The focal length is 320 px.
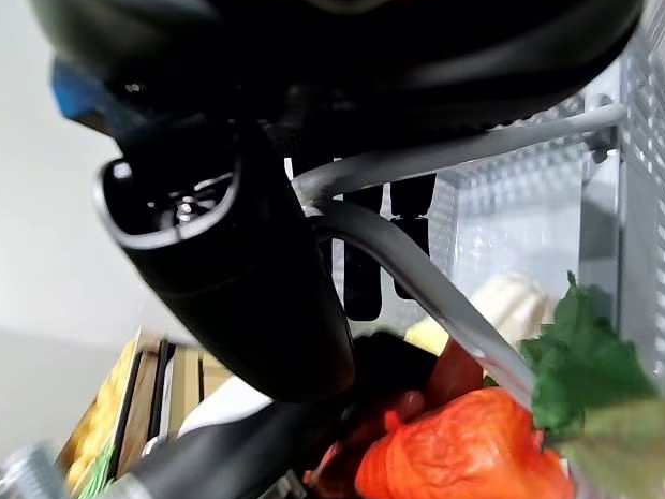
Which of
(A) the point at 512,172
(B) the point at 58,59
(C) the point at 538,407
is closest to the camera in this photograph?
(B) the point at 58,59

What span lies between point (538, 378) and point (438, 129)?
71mm

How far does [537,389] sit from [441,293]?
1.35 inches

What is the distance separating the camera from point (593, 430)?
0.085m

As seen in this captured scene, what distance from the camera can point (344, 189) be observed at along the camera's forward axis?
90 millimetres

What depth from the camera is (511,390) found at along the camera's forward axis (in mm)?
105

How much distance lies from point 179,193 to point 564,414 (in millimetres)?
104

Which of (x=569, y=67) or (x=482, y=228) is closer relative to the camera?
(x=569, y=67)

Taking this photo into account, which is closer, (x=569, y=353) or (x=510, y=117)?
(x=510, y=117)

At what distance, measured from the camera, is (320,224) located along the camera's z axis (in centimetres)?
8.8

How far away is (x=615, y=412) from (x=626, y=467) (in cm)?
1.5

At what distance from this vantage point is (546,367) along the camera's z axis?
0.288ft

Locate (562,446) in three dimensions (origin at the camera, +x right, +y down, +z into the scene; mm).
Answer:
(59, 51, 82)

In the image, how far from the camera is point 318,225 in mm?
87

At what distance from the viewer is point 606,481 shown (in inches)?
3.33

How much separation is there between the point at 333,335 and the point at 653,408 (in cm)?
9.4

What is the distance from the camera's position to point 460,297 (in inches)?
3.90

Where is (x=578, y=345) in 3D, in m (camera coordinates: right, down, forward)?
(0.106, 0.041, 0.138)

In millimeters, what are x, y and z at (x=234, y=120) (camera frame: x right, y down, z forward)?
(-16, -21, 54)

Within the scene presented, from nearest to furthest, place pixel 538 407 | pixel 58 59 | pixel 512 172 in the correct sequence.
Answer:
1. pixel 58 59
2. pixel 538 407
3. pixel 512 172

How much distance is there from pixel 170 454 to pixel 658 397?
6.37 inches

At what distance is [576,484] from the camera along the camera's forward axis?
3.36 inches
